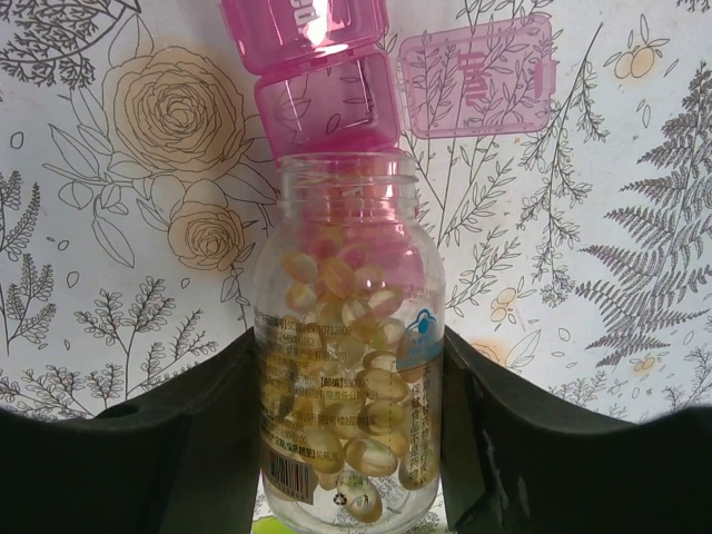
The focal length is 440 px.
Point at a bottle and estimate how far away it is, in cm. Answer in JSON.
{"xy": [349, 275], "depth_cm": 9.7}
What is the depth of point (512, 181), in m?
0.172
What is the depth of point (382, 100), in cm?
12.6
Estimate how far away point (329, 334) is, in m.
0.097
